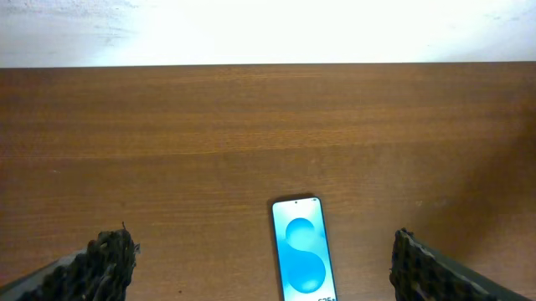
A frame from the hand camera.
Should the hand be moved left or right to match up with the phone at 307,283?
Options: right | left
right
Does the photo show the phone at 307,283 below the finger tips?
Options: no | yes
yes
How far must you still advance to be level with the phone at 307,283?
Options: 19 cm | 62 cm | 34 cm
19 cm
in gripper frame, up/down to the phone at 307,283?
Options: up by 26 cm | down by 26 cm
down by 26 cm
